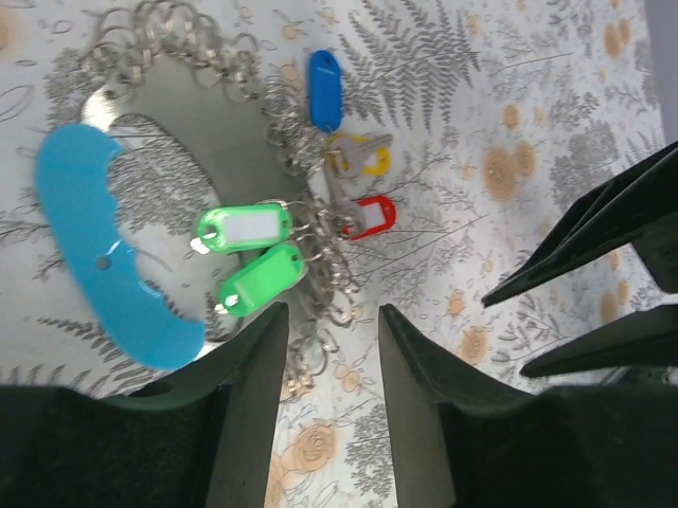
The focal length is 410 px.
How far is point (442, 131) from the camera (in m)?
0.304
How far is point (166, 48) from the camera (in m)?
0.198
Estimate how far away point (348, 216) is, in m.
0.251
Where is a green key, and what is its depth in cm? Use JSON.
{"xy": [269, 275], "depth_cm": 21.2}
